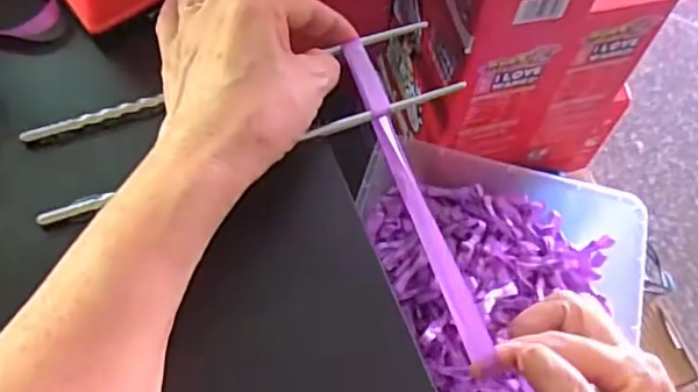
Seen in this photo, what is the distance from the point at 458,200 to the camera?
759 millimetres

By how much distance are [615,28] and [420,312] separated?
0.347m

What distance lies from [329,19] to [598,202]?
0.518 m

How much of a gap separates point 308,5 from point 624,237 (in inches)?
21.17

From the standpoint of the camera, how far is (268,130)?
282 millimetres

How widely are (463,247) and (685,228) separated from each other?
26.39 inches

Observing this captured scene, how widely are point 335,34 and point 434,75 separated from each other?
1.208 ft

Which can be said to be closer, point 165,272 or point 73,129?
point 165,272

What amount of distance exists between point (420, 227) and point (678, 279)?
0.982 m

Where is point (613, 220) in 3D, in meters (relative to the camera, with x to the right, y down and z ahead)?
(0.298, 0.027, 0.748)

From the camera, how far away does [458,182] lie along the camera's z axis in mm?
767

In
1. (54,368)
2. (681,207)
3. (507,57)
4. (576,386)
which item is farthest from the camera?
(681,207)

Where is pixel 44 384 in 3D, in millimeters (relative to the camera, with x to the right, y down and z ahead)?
(-103, 64, 219)

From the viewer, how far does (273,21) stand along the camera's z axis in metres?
0.302

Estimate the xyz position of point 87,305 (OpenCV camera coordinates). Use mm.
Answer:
(-94, 39, 234)

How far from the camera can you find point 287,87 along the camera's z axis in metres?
0.290

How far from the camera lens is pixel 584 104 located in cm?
77.2

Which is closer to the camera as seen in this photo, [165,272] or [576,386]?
[165,272]

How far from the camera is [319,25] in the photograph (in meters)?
0.348

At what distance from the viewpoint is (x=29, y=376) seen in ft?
0.718

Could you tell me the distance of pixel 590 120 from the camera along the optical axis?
0.822 m

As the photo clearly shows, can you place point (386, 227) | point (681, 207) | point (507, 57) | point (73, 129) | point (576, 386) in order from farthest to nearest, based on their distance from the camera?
point (681, 207)
point (386, 227)
point (507, 57)
point (73, 129)
point (576, 386)

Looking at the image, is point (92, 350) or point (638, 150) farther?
point (638, 150)
